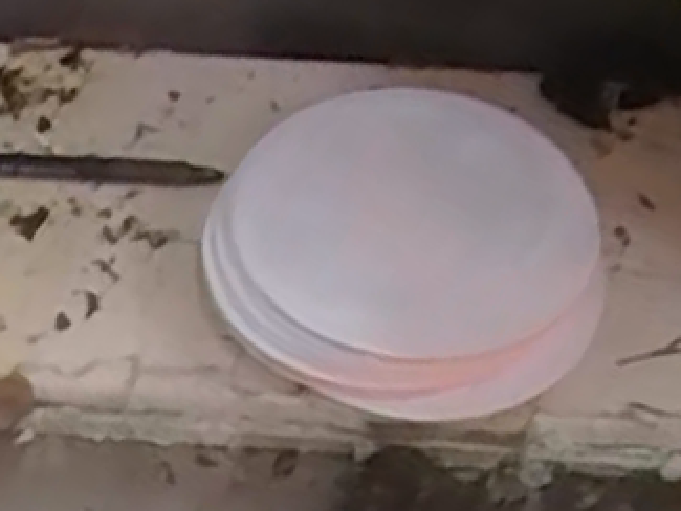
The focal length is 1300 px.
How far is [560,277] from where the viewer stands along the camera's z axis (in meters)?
0.427

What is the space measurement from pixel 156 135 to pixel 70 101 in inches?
1.51

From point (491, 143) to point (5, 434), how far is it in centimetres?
19.4

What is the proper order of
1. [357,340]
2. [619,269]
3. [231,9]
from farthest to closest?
[231,9] → [619,269] → [357,340]

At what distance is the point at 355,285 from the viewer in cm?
41.8

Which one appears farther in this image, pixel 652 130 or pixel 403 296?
pixel 652 130

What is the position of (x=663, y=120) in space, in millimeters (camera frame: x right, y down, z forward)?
(123, -52, 510)

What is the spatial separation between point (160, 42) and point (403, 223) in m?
0.149

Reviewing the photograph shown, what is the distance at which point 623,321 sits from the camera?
443 mm

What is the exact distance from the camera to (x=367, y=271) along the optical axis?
42.2 centimetres

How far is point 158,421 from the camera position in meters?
0.421

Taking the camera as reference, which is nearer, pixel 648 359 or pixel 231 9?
pixel 648 359

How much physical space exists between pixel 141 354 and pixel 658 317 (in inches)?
6.83

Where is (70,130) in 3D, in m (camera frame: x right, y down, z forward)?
(-0.103, -0.047, 0.493)

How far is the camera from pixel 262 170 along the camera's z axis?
1.488ft

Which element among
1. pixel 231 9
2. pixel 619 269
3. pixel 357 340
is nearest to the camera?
pixel 357 340

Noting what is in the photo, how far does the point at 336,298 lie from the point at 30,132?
0.152 m

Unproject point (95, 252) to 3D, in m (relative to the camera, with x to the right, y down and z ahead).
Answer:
(-0.086, -0.001, 0.455)

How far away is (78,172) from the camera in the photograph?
1.562ft

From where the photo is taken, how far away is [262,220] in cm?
43.7

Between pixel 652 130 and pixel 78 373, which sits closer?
pixel 78 373

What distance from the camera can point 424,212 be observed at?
0.441m

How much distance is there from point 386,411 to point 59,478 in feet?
0.362
